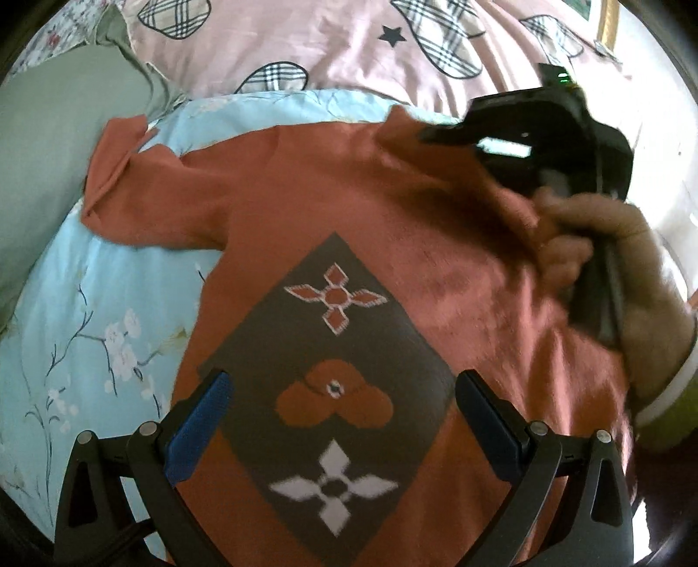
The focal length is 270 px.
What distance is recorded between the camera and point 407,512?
0.117 m

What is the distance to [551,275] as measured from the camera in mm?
119

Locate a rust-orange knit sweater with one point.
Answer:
(314,187)

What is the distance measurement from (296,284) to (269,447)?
114mm

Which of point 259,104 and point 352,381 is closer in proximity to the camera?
point 352,381

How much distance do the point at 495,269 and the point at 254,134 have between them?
325mm

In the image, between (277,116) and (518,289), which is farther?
(277,116)

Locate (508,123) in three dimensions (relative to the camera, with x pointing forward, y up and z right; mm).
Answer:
(125, 109, 106)

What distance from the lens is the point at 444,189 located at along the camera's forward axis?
295mm

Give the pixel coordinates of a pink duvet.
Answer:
(349, 47)

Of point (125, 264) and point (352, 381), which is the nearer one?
point (352, 381)

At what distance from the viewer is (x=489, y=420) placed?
0.077m

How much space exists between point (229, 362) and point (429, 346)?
0.451ft

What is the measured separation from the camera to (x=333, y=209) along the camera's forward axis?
24.4cm

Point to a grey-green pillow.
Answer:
(47, 144)

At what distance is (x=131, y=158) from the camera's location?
10.08 inches

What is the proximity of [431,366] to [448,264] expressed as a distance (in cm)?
10.1

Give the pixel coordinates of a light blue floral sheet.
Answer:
(87,314)

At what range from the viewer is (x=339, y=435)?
0.144 m

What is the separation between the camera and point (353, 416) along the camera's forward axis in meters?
0.152

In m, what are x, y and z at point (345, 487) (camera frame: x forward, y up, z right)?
(0.125, -0.110, 0.001)
